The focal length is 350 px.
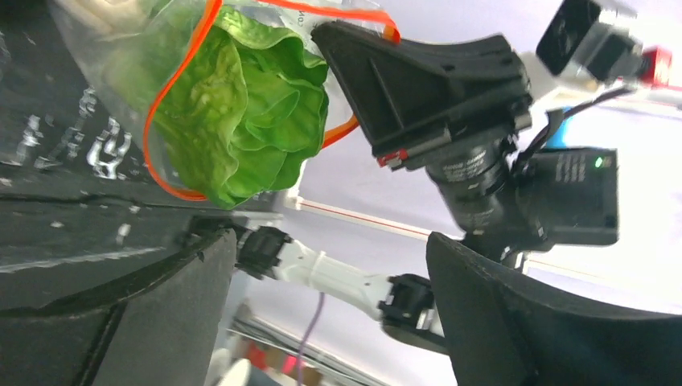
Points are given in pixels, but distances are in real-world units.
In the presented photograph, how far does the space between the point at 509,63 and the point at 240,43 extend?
0.153m

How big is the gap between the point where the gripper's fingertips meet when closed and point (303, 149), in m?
0.105

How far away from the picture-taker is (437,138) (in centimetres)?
21.4

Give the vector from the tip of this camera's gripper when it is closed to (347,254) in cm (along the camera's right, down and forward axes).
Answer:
(3.4, 13.2, 74.8)

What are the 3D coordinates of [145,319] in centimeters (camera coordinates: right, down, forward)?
(-4.3, 2.8, 7.9)

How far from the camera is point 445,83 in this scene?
8.09 inches

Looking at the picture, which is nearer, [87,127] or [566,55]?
[566,55]

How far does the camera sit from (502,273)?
95mm

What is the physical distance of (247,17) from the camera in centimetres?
17.2

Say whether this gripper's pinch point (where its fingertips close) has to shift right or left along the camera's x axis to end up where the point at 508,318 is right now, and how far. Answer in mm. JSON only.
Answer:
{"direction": "right", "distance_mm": 42}

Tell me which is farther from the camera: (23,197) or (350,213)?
(350,213)

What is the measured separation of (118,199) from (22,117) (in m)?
0.147

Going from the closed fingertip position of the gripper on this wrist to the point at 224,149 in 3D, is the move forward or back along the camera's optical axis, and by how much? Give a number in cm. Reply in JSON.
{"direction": "forward", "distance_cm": 3.6}

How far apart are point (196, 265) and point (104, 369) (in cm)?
4.4

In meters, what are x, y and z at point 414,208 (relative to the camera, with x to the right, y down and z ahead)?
(0.197, 0.030, 0.860)

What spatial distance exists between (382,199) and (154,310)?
2.671ft

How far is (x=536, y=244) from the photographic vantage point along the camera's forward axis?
27.6 centimetres

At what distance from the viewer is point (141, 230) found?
0.469 meters

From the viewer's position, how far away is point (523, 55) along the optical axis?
22.9cm

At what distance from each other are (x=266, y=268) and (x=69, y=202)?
0.994ft

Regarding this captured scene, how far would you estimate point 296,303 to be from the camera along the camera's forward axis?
3.012ft

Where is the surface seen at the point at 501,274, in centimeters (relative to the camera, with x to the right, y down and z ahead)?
(4.6, 2.1, 9.4)

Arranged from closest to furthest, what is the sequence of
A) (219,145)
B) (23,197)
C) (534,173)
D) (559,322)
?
(559,322)
(219,145)
(534,173)
(23,197)

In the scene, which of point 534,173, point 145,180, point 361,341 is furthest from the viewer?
point 361,341

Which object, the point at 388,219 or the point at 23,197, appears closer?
the point at 23,197

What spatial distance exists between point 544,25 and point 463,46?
80.1 centimetres

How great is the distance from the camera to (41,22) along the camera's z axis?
0.275 metres
